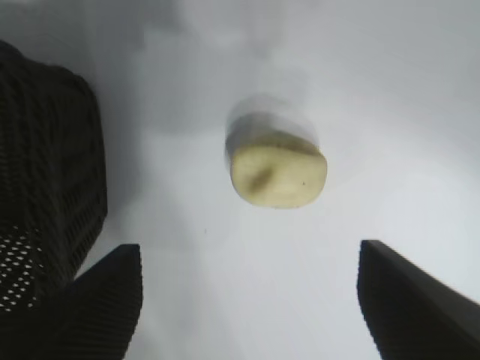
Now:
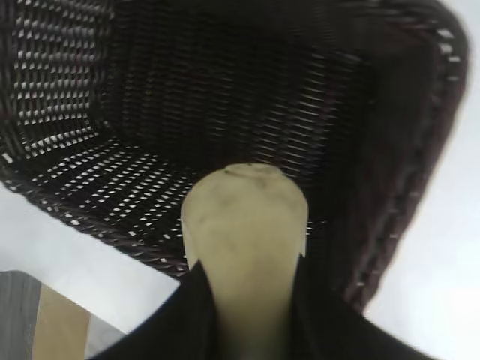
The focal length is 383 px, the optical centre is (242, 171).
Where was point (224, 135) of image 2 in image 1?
out of view
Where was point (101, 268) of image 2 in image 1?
out of view
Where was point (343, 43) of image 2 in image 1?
out of view
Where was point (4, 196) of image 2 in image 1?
out of view
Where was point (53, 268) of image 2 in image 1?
out of view
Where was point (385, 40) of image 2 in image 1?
out of view
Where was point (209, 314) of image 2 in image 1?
on the gripper
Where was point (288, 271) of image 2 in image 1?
moved
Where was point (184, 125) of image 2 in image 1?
out of view
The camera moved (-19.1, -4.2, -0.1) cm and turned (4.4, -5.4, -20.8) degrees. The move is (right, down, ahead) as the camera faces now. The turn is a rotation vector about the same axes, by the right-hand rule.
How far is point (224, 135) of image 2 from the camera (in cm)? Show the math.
Match in image 1: out of view, so can't triangulate
Depth ≈ 31.4 cm
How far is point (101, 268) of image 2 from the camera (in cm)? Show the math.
Match in image 1: out of view, so can't triangulate
Depth ≈ 38.1 cm
